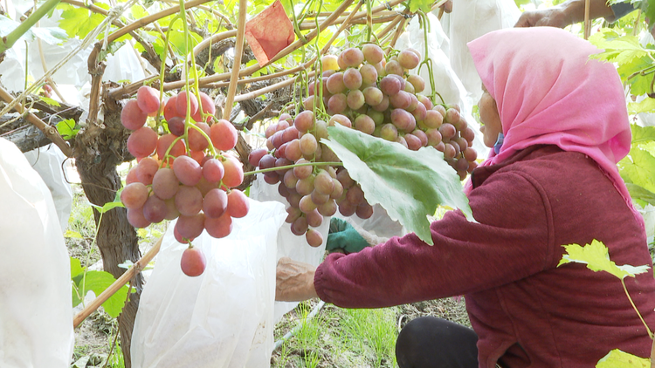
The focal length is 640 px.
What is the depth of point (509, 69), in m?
1.027
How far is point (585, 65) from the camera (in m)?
0.973
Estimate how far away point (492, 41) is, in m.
1.074
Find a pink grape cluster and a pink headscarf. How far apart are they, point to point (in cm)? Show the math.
Pink grape cluster: at (182, 166), depth ≈ 64.5 cm
Pink headscarf: at (554, 95), depth ≈ 97.1 cm
Offset in the image plane ≈ 50.3 cm
Depth offset = 97.1 - 64.5 = 32.6 cm
Total distance = √(offset in the image plane² + depth offset²) = √(50.3² + 32.6²) = 59.9 cm
